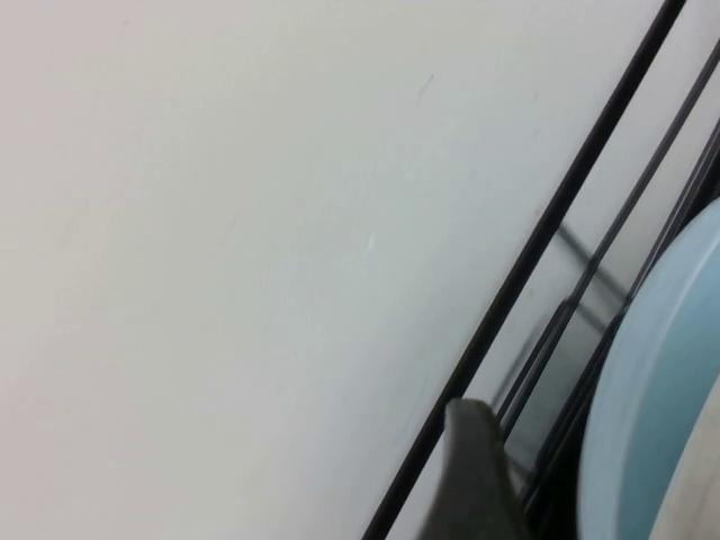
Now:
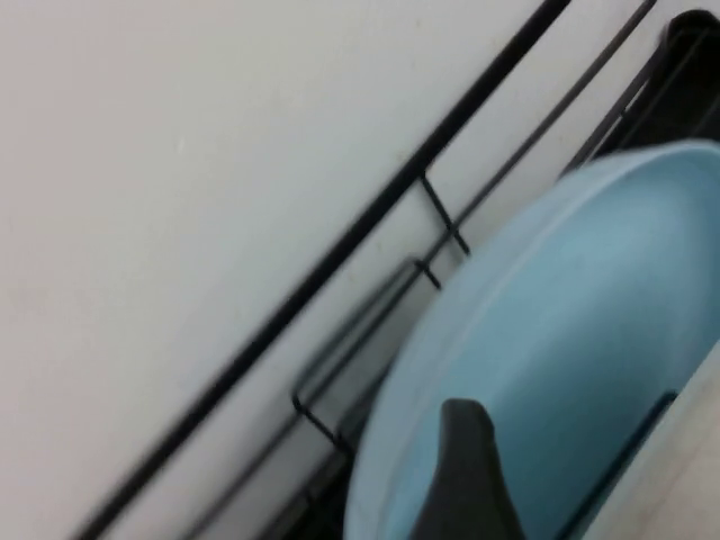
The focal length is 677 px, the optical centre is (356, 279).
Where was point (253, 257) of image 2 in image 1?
[430, 324]
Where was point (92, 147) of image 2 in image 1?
[305, 264]
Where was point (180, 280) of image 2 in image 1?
[377, 355]
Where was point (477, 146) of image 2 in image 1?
[602, 190]
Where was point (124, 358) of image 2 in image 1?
[344, 426]
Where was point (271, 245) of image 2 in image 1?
[442, 312]
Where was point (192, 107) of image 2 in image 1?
[370, 216]
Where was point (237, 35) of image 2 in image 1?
[395, 153]
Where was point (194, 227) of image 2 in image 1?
[382, 310]
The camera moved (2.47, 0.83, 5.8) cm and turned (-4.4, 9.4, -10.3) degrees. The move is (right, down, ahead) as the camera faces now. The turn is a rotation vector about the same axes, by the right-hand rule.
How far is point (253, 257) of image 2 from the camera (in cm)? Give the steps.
Match in image 1: (430, 324)
Lens distortion: small
Without the rotation = (430, 324) rotated by (4.4, -9.4, 10.3) degrees = (315, 275)
Shift in x = 315 - 253 = 62 px
Pixels from centre = 315 - 356 = -41 px
Depth = (focal length * move right - pixels from centre * move ahead) / shift = (677 * 2.47 - (-41) * 5.8) / 62 = (1672.19 - (-237.8)) / 62 = 1909.99 / 62 = 30.8 cm
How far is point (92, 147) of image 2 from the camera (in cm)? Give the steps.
Match in image 1: (305, 264)
Lens distortion: small
Without the rotation = (305, 264) rotated by (4.4, -9.4, 10.3) degrees = (199, 192)
Shift in x = 199 - 92 = 107 px
Pixels from centre = 199 - 356 = -157 px
Depth = (focal length * move right - pixels from centre * move ahead) / shift = (677 * 2.47 - (-157) * 5.8) / 107 = (1672.19 - (-910.6)) / 107 = 2582.79 / 107 = 24.1 cm
